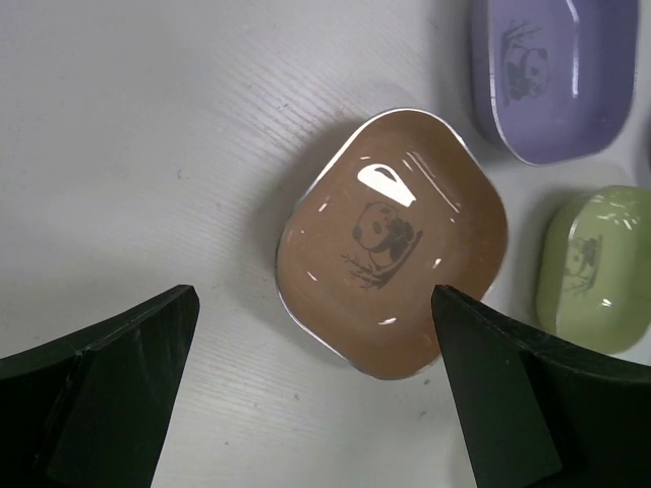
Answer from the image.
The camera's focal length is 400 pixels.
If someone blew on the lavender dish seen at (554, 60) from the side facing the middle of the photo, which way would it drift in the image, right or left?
right
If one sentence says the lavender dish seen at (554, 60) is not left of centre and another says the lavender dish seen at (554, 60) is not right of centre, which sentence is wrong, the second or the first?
the second
